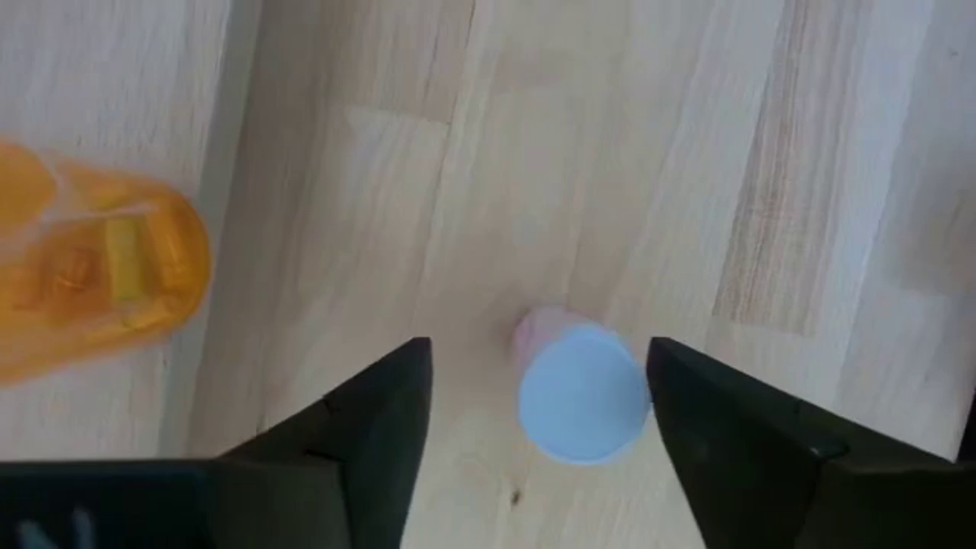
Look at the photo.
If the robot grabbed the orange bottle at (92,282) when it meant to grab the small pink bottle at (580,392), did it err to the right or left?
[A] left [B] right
[A] left
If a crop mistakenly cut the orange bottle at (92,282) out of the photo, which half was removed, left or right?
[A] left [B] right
[A] left
